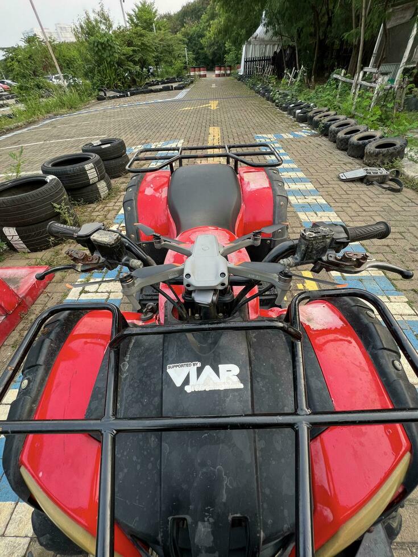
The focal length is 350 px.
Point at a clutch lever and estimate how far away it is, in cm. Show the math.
Pixel: (67, 267)
Endpoints: (34, 275), (103, 265)
Size in the image = sqrt((103 - 34)^2 + (275 - 265)^2) = 70 px
Real size: about 12.1 cm
Depth = focal length * real size / size in the image = 350 * 12.1 / 70 = 60.5 cm
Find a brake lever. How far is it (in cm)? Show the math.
Pixel: (357, 264)
Endpoints: (315, 263), (413, 272)
Size in the image = sqrt((413 - 315)^2 + (272 - 263)^2) = 98 px
Real size: about 15.9 cm
Depth = focal length * real size / size in the image = 350 * 15.9 / 98 = 56.8 cm
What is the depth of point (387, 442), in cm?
50.1
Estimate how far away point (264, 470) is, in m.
0.482
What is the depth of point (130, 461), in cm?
49.6
